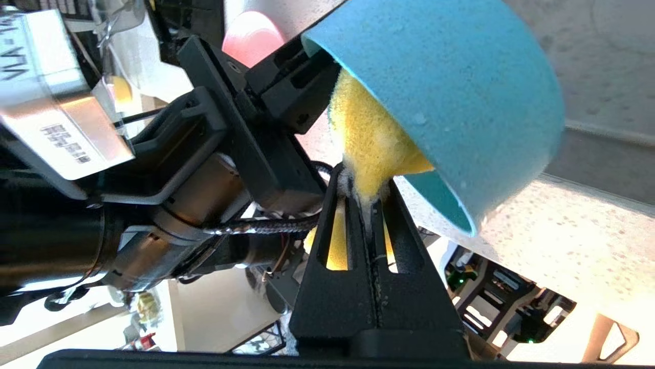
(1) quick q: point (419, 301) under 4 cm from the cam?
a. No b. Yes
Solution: a.
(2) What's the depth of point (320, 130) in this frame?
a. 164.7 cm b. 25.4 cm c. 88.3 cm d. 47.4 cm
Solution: d.
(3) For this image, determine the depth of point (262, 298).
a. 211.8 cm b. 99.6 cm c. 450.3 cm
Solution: a.
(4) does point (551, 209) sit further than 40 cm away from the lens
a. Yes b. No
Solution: b.
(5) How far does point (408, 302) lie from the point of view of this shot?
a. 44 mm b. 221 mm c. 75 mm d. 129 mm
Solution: c.
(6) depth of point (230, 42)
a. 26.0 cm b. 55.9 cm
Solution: b.
